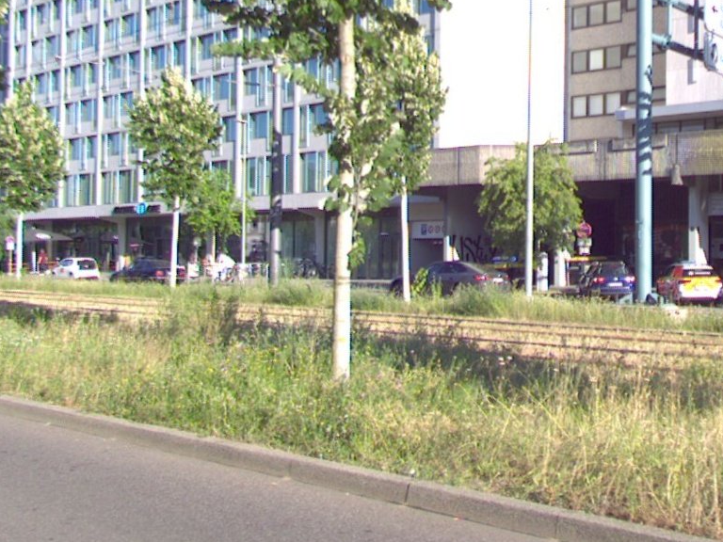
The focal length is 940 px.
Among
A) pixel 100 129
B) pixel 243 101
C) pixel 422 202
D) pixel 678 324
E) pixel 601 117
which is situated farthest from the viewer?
pixel 100 129

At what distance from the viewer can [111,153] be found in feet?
244

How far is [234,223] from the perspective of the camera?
53.2 m

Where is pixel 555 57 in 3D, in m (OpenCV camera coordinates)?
(12.12, -12.92, 56.92)

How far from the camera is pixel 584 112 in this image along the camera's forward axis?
56.9m

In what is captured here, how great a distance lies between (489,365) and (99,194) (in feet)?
224

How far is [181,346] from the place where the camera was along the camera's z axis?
1049cm

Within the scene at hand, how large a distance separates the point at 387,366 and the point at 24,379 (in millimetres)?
3483

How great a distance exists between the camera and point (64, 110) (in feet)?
259

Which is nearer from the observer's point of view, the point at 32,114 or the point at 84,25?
the point at 32,114

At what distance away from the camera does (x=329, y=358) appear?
7.87 metres

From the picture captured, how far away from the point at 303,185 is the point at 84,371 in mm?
49281

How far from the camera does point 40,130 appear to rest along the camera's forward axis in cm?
3720

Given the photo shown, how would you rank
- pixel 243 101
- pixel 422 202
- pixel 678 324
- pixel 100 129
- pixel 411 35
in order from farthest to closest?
pixel 100 129 > pixel 243 101 > pixel 422 202 > pixel 678 324 > pixel 411 35

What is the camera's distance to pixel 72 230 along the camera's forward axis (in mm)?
81931

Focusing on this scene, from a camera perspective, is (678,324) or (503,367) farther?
(678,324)

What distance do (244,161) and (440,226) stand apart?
1581 centimetres

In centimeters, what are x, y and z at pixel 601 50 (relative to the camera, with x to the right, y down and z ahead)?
(1475, -1322, 5587)

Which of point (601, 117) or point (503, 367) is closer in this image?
point (503, 367)

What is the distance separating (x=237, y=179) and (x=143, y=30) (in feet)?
52.5

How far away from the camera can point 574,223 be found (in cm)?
3832

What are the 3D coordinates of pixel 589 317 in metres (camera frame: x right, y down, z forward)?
(4.34, 0.88, 17.47)

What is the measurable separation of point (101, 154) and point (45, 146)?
1500 inches
